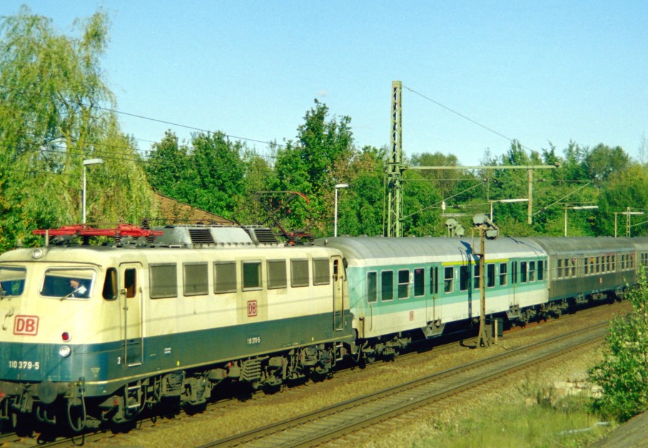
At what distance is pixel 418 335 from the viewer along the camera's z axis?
1069 inches

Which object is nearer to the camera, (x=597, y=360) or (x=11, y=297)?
(x=11, y=297)

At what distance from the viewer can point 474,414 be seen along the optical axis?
17663 mm

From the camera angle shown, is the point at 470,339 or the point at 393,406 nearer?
the point at 393,406

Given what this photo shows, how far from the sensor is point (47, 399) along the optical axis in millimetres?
13474

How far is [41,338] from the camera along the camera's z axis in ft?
46.1

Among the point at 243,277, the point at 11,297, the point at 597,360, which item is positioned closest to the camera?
the point at 11,297

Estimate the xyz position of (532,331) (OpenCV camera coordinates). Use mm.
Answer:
(8875, 4567, 33450)

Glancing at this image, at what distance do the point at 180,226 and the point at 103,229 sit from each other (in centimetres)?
163

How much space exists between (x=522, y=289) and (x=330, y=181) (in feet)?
110

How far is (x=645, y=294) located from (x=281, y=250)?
8482 mm

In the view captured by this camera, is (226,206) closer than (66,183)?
No

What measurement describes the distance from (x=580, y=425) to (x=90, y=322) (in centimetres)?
988

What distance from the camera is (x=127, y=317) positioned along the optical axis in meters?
14.6

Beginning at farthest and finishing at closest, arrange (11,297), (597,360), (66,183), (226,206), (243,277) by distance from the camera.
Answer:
(226,206)
(66,183)
(597,360)
(243,277)
(11,297)

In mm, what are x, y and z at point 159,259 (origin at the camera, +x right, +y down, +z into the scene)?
(-3228, 695, 15499)

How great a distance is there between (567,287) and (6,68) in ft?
87.0

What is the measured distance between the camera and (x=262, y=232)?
1944cm

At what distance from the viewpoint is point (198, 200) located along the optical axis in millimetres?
67929

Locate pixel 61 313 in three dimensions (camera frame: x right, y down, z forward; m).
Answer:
(-4.68, 1.60, 14.06)

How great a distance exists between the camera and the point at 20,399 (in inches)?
552

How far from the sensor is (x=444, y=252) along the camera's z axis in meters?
27.4

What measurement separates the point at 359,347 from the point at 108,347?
10296mm
